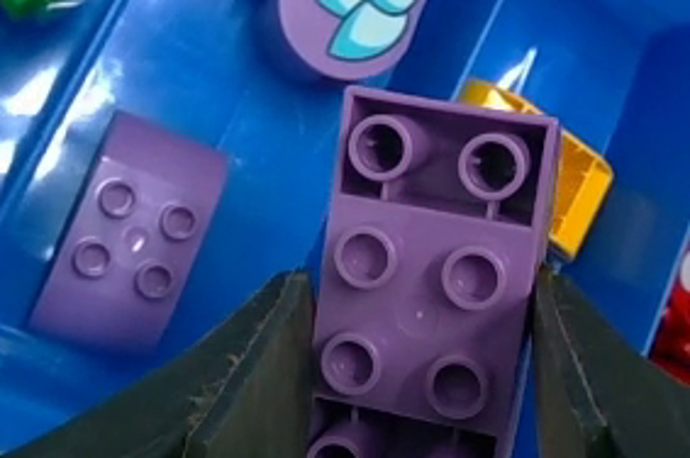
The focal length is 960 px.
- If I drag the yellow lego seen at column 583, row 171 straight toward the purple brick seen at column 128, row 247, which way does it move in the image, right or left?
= left
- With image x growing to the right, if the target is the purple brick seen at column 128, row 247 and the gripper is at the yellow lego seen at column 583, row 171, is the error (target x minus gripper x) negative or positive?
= negative
